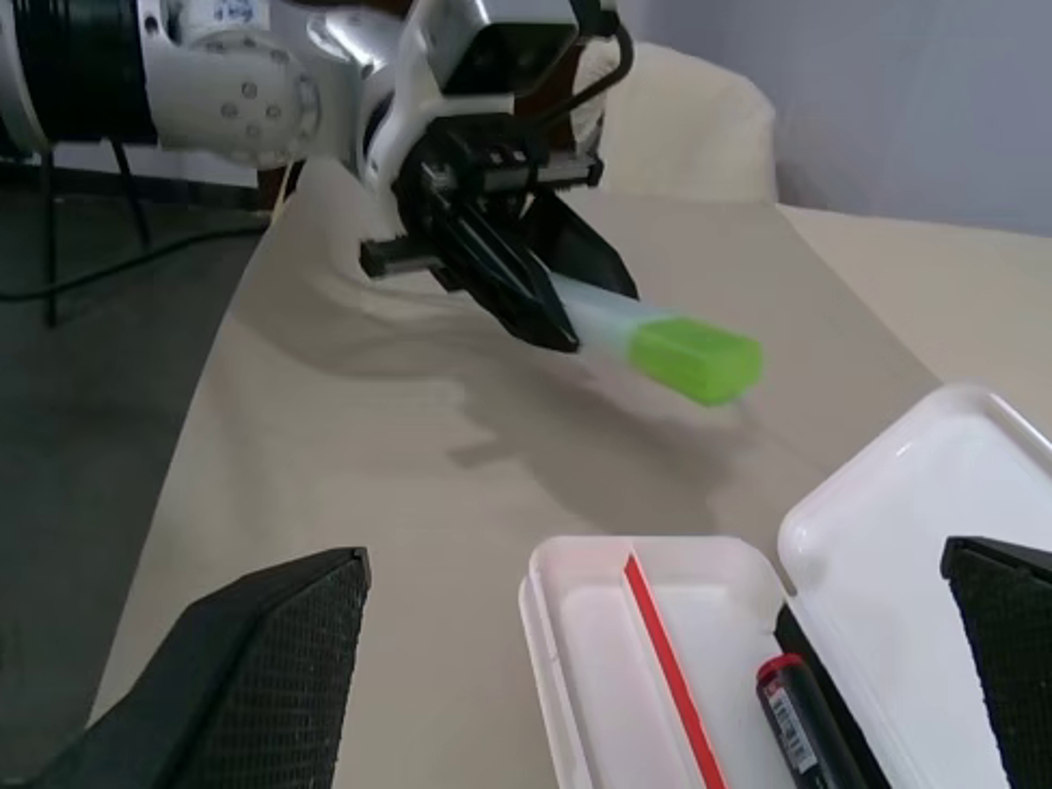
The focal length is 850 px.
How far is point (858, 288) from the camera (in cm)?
58.6
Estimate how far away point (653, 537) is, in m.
0.294
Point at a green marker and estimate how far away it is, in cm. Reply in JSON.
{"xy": [711, 364], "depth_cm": 25.7}
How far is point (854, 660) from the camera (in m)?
0.266
